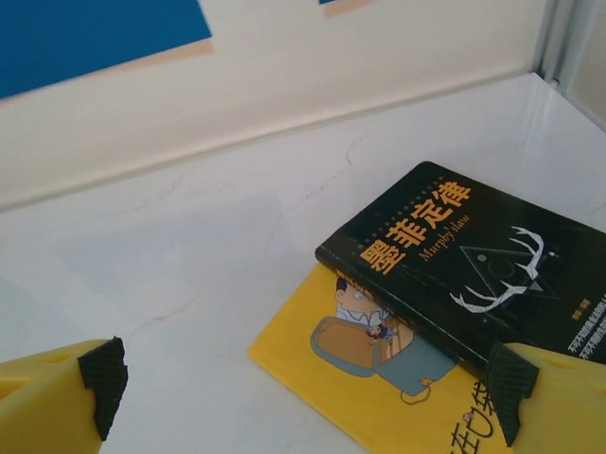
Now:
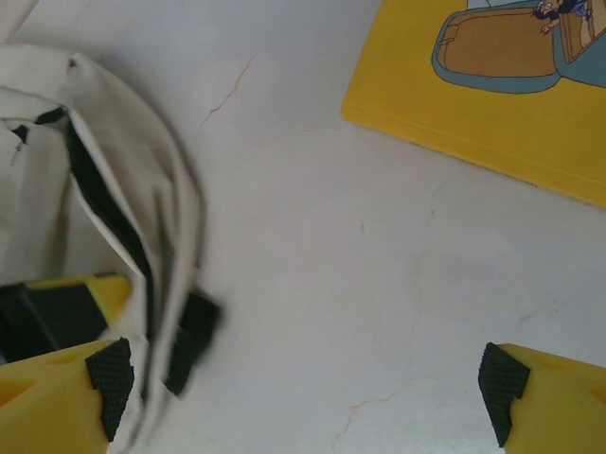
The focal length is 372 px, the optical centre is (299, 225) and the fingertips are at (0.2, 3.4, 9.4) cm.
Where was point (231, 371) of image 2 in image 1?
out of view
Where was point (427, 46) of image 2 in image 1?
[310, 329]
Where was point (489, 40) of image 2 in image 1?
[342, 338]
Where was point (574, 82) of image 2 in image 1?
[380, 378]
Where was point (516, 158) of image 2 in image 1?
[344, 416]
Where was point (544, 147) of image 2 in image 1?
[361, 413]
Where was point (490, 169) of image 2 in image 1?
[330, 420]
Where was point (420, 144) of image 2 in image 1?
[292, 389]
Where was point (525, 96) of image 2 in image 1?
[355, 377]
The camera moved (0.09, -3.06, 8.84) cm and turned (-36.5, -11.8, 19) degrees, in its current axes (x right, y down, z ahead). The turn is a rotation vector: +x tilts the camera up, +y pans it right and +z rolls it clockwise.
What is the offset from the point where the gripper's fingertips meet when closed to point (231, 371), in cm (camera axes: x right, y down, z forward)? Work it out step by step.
In image 1: out of view, so can't triangulate
Depth by eye ≈ 24.9 cm
Right of the camera = (x − centre x) × depth ÷ focal length = (231 − 299) × 24.9 ÷ 372 = -4.6 cm
Down from the camera = (y − centre y) × depth ÷ focal length = (371 − 225) × 24.9 ÷ 372 = 9.8 cm
Offset = (right, down, depth) − fingertips = (-4.6, 9.8, 24.9) − (0.2, 3.4, 9.4) = (-4.8, 6.4, 15.5) cm
Would closing now pinch that exact spot? no
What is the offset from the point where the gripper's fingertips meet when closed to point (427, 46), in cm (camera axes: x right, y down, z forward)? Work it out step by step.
In image 1: (310, 329)
Lens distortion: small
With the camera's turn undone = (310, 329) rotated by (36.5, 11.8, -19) degrees = (385, 62)
Disparity in x = 385 − 427 = -42 px
Pixels from centre = 385 − 299 = 86 px
Depth = (focal length × move right − pixels from centre × move ahead) ÷ disparity = (372 × 0.09 − 86 × 8.84) ÷ (-42) = (33.48 − 760.24) ÷ (-42) = -726.76 ÷ (-42) = 17.3 cm
Right of the camera = (x − centre x) × depth ÷ focal length = (427 − 299) × 17.3 ÷ 372 = 6.0 cm
Down from the camera = (y − centre y) × depth ÷ focal length = (46 − 225) × 17.3 ÷ 372 = -8.3 cm
Offset = (right, down, depth) − fingertips = (6.0, -8.3, 17.3) − (0.2, 3.4, 9.4) = (5.8, -11.7, 7.9) cm
Would closing now pinch that exact spot? no
